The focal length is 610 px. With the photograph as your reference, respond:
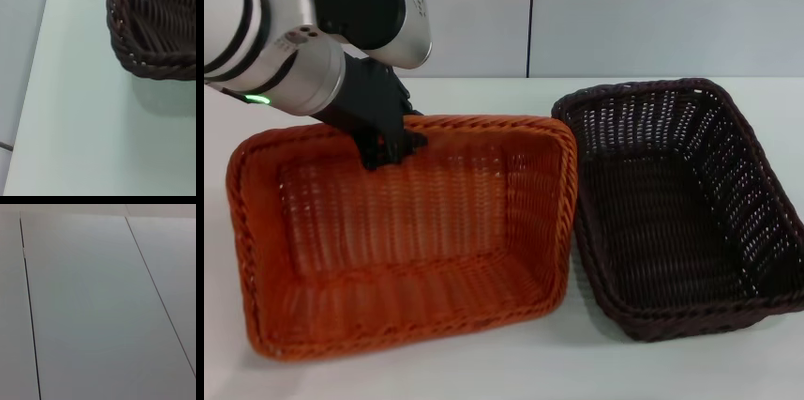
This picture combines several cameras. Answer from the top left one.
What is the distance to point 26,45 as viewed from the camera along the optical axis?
1.817 feet

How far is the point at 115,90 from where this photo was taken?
0.490 meters

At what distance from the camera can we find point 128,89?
481mm

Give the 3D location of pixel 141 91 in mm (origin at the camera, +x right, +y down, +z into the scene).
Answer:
(33, -5, 472)

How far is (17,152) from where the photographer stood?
0.525m

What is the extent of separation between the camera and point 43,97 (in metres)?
0.535

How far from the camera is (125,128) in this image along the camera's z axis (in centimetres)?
46.9

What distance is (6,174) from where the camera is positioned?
52.2 centimetres

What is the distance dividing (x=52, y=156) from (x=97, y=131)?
46 mm

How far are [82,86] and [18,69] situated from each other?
0.211 ft

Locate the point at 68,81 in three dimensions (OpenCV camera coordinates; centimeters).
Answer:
(-2.5, -1.4, 52.6)

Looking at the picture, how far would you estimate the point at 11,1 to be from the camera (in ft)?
1.784

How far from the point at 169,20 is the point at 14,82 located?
0.563 ft

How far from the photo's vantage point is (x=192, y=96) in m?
0.442

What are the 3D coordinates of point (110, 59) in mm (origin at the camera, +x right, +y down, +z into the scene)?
(11, -32, 505)

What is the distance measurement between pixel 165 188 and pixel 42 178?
115 millimetres
